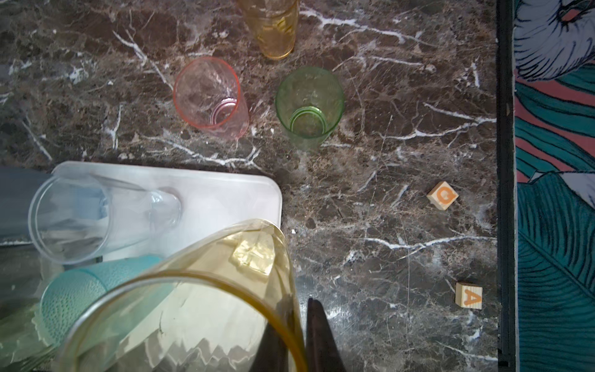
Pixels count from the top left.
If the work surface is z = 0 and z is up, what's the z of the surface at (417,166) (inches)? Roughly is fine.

0in.

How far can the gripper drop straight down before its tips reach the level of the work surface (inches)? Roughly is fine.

9in.

